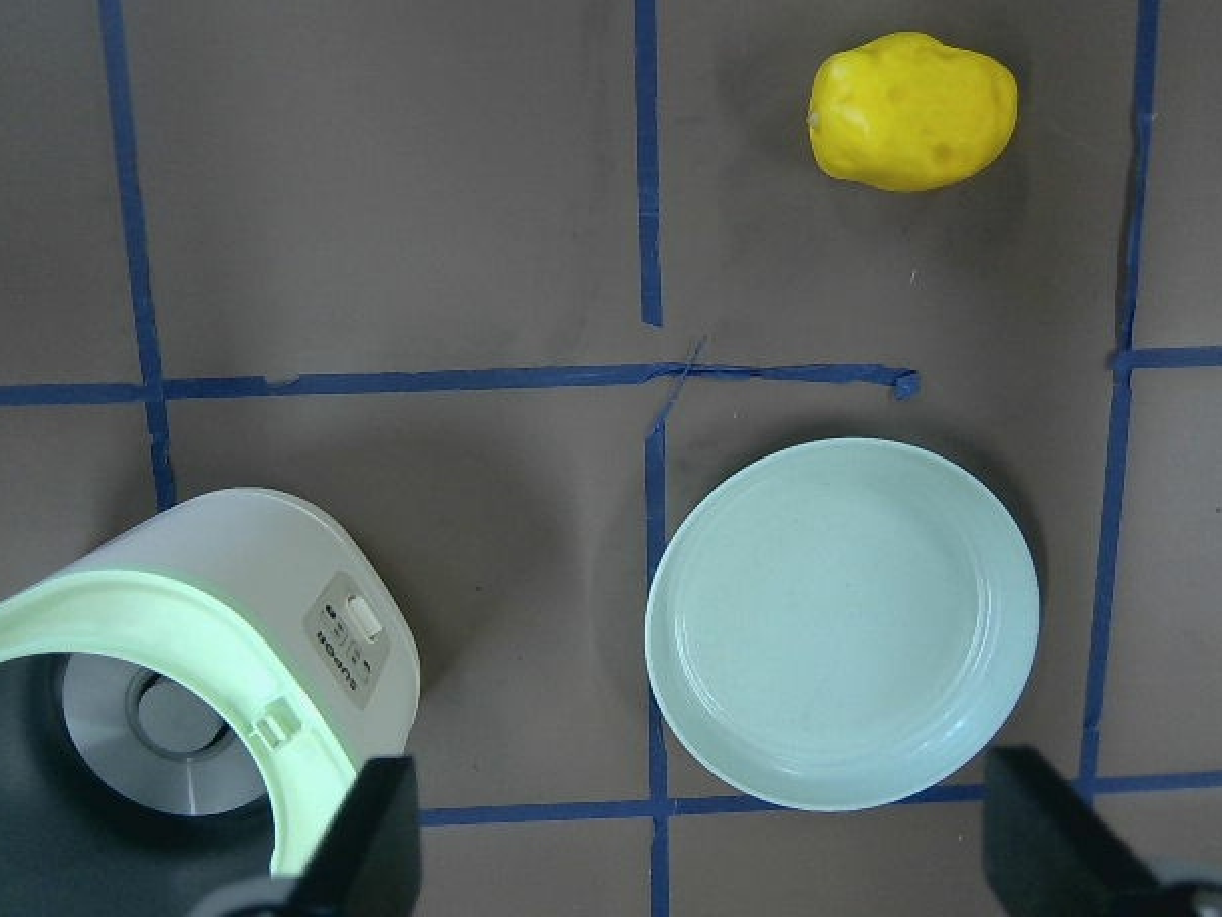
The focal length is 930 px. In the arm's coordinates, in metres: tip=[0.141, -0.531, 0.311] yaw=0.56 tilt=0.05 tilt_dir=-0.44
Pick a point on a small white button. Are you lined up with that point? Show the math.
Small white button: pixel (368, 626)
Spot straight below the gripper: (633, 465)
Error right in the picture ≈ -0.117 m
Error up in the picture ≈ -0.057 m
Picture right, in the arm's axes = (cos(yaw), sin(yaw)) = (cos(0.56), sin(0.56)) = (0.847, 0.531)
Picture up, in the arm's axes = (-sin(yaw), cos(yaw)) = (-0.531, 0.847)
Move = error right × picture right + error up × picture up = -0.117 × (0.847, 0.531) + (-0.057) × (-0.531, 0.847) = (-0.069, -0.110) m
New position = tip + move = (0.141, -0.531) + (-0.069, -0.110) = (0.072, -0.641) m
Length of the move = √((-0.069)² + (-0.110)²) = 0.130 m
Lined up (within 0.02 m)? 0.130 ≥ 0.02, so no
